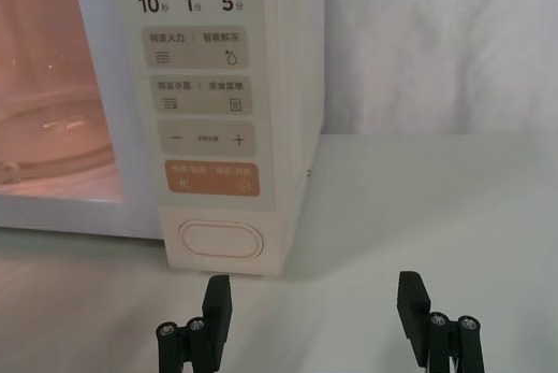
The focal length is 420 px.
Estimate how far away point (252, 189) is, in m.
0.26
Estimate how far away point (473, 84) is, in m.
0.56
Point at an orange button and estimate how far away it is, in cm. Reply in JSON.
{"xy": [213, 178], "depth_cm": 25.7}
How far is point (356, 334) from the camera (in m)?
0.26
